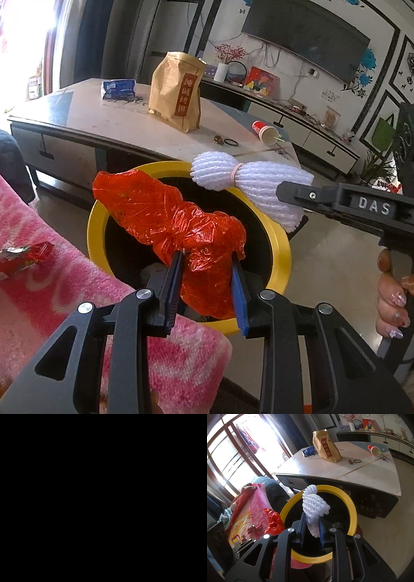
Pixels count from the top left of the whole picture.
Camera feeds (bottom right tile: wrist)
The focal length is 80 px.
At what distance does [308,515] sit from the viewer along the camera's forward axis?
10.7 cm

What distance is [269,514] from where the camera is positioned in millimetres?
183

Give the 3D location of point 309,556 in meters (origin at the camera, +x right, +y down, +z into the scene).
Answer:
(-0.004, 0.162, 0.169)

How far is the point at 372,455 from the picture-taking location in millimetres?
383

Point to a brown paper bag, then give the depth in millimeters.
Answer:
(326, 449), 457 millimeters

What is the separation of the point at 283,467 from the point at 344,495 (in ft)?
3.05

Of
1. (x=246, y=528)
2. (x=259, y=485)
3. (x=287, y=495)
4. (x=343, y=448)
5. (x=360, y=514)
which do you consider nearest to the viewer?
(x=246, y=528)

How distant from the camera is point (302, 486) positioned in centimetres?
80.5

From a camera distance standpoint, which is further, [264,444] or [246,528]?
[264,444]

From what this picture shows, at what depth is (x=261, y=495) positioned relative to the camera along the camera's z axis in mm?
456

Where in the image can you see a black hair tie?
[357, 461]

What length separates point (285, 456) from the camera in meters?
2.60

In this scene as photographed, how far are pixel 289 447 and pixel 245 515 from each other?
1.62m

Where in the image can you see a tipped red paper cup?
(374, 450)

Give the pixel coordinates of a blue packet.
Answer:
[309, 451]

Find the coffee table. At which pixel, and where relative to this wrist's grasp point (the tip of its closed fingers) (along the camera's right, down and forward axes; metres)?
(362,472), offset (0.282, -0.168, 0.226)

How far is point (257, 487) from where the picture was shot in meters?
0.56

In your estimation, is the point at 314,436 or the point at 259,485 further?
the point at 259,485

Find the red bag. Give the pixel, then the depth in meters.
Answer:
(274, 521), 0.166 meters

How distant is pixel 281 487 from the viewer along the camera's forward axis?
2.641 feet

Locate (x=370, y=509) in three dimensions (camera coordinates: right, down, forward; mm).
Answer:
(388, 82, 401)

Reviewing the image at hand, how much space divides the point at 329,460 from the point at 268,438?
7.650 ft

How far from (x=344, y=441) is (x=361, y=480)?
2.312ft
